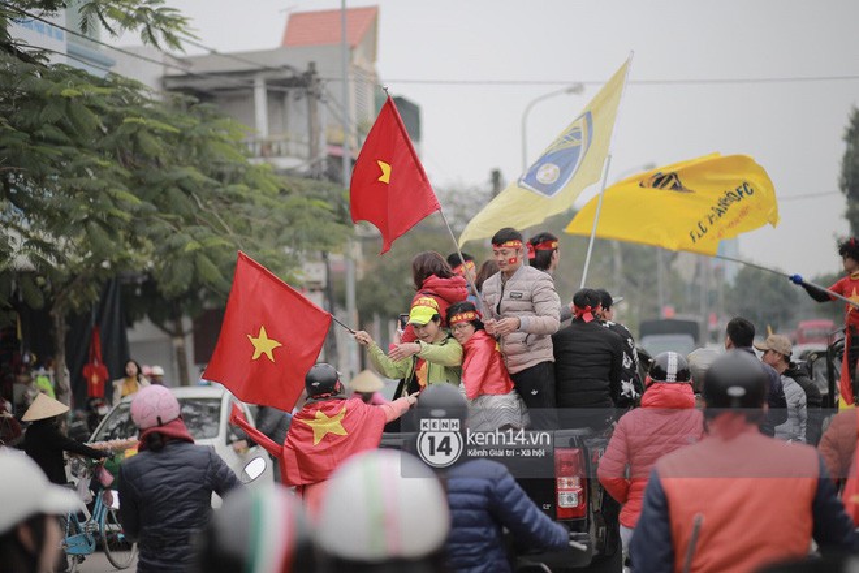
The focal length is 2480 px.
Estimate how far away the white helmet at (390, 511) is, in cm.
608.8
